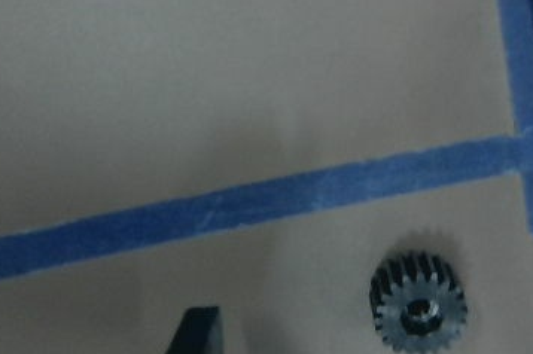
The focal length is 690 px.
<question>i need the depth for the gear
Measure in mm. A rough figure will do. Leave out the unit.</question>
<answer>161</answer>
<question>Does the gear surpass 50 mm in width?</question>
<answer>No</answer>
